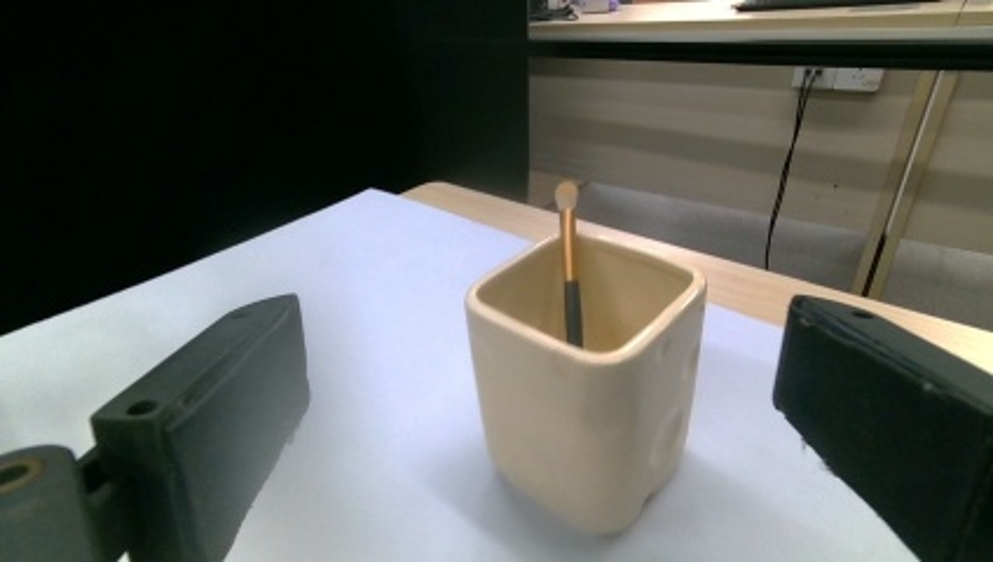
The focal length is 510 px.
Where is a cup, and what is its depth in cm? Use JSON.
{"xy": [584, 408], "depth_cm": 18.5}
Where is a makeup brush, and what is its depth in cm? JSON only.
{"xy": [567, 193], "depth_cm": 24.9}
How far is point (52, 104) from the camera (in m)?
0.710
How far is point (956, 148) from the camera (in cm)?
106.8
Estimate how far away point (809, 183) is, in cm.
127.1
